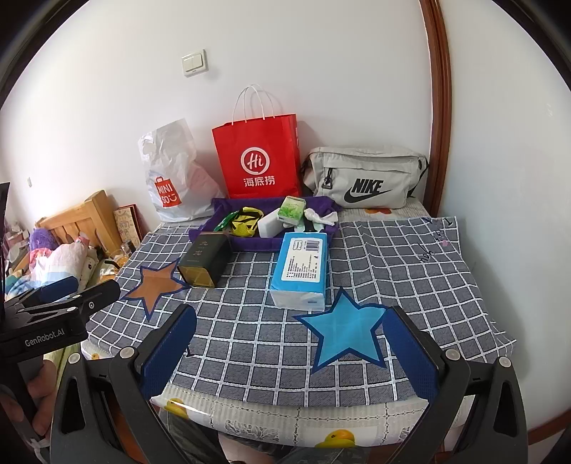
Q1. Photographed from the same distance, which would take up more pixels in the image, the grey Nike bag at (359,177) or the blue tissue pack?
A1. the grey Nike bag

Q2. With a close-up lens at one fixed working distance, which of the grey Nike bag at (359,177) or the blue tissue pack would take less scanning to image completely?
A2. the blue tissue pack

